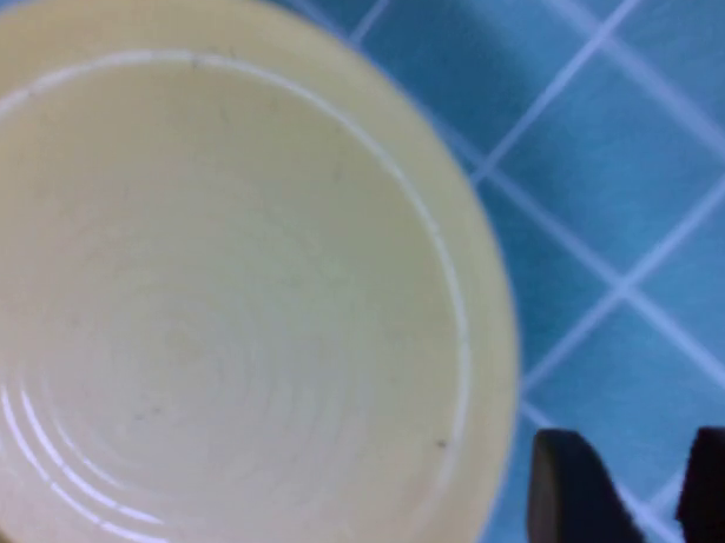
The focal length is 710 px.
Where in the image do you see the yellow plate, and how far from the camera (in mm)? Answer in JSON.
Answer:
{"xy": [216, 299], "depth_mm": 211}

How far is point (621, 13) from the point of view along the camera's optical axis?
0.612 feet

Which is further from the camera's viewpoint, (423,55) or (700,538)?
(423,55)

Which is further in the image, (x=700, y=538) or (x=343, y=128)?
(x=343, y=128)

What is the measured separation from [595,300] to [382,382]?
0.207 feet

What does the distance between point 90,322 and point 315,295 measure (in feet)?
0.23

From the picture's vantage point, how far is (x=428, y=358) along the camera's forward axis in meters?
0.20

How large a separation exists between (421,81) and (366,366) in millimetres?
81

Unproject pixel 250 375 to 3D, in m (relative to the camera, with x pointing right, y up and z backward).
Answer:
(-0.033, -0.031, -0.209)

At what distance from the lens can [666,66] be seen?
187mm

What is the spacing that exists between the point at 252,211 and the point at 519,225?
2.94 inches

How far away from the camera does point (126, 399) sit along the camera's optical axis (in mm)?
214

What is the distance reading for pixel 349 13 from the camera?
0.651 feet

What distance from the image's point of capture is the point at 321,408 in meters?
0.21

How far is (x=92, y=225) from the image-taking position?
8.23 inches

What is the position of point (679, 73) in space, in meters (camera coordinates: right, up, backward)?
(0.081, 0.051, -0.186)

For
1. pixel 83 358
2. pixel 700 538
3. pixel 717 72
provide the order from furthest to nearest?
1. pixel 83 358
2. pixel 717 72
3. pixel 700 538

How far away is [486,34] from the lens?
19.3 cm
